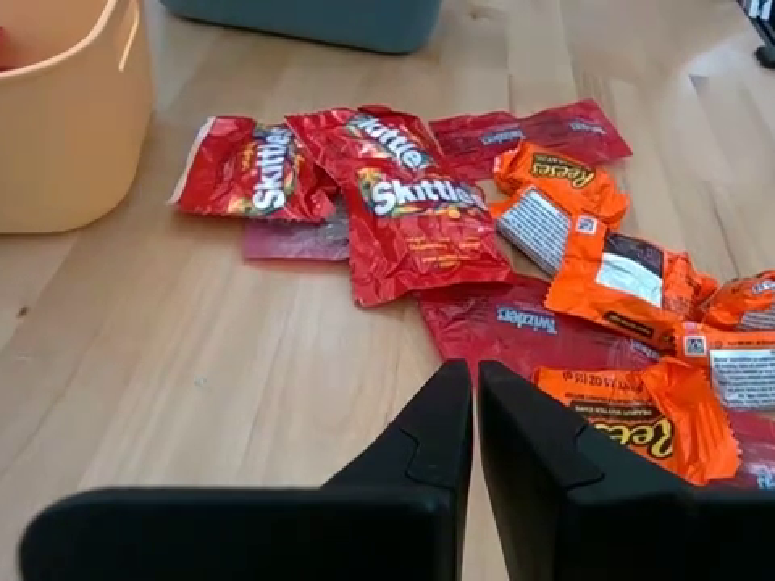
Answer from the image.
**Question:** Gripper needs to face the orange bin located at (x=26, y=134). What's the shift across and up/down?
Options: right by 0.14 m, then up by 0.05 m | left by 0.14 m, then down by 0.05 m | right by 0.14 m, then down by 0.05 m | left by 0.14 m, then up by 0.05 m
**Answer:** left by 0.14 m, then up by 0.05 m

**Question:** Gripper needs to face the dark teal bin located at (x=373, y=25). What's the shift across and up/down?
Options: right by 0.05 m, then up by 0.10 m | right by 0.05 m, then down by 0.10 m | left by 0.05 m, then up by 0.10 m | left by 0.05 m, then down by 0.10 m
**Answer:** left by 0.05 m, then up by 0.10 m

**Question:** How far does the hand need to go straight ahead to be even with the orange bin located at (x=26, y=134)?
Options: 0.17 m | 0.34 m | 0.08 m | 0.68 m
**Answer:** 0.08 m

